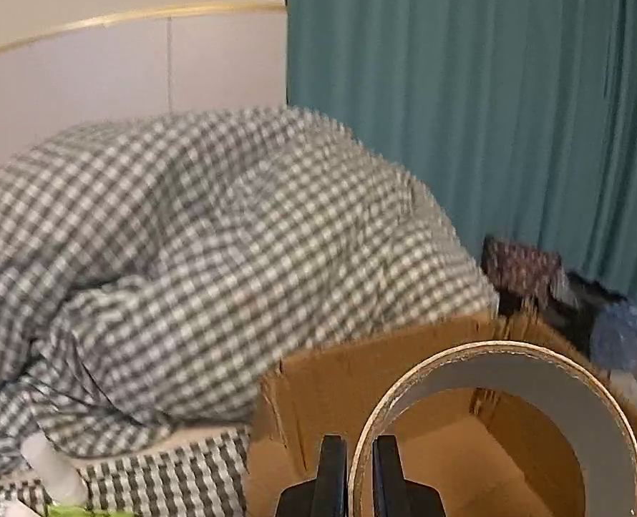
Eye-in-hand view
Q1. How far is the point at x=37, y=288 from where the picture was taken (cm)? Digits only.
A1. 36.6

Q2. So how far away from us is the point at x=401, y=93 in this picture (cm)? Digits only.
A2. 144.5

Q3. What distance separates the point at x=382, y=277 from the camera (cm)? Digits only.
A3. 51.1

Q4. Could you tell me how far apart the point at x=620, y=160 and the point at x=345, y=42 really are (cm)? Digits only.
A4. 148.7

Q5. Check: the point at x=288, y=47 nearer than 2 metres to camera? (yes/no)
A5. Yes

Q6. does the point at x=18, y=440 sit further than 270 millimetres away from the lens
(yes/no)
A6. Yes

